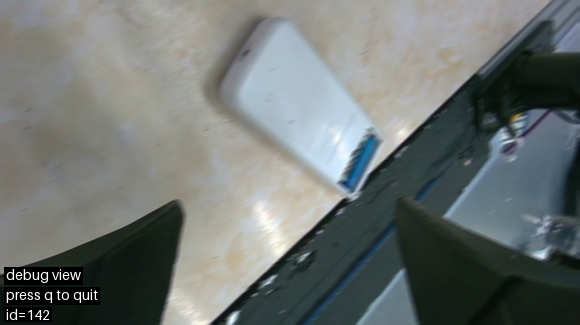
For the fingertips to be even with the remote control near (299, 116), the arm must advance 6.4 cm.
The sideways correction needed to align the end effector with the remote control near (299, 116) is 0.5 cm to the right.
